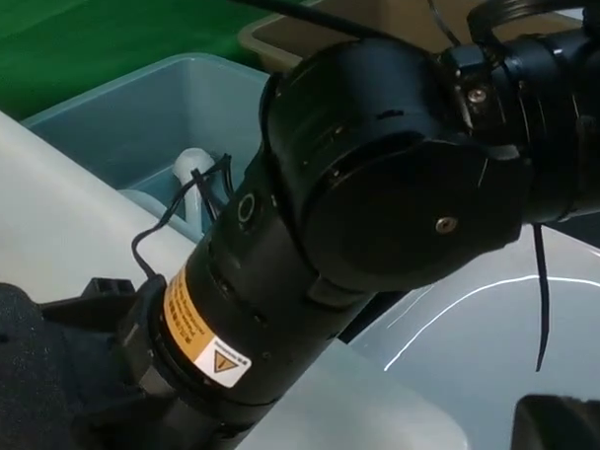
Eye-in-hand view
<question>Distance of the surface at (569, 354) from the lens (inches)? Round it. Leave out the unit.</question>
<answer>24</answer>
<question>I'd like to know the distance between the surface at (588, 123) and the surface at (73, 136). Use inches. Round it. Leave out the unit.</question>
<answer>22</answer>
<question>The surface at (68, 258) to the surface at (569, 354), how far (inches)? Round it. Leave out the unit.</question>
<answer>13</answer>
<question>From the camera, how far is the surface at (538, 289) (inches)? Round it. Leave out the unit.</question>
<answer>26</answer>
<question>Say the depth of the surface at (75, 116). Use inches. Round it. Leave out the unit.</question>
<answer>30</answer>
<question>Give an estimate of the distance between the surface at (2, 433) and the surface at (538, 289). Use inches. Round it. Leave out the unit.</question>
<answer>18</answer>
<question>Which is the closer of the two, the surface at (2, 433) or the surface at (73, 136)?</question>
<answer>surface at (2, 433)</answer>
